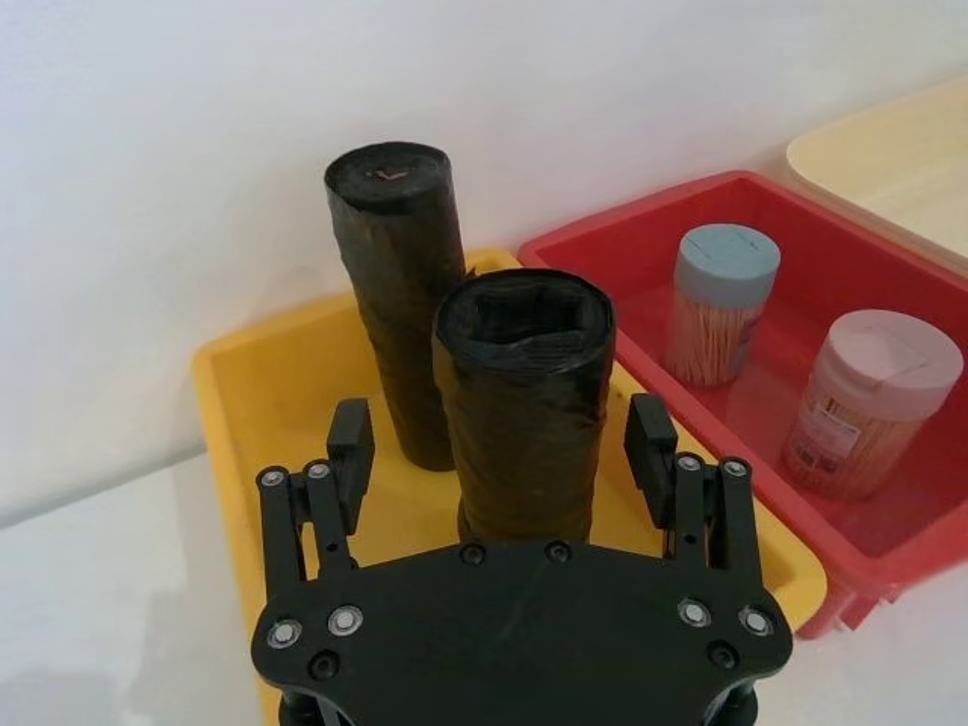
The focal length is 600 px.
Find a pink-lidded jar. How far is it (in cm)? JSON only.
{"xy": [878, 401], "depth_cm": 24.4}
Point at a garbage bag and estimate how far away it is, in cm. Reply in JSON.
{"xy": [522, 410], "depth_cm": 15.1}
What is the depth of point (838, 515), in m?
0.286
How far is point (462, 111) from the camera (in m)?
0.292
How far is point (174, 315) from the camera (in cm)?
28.5
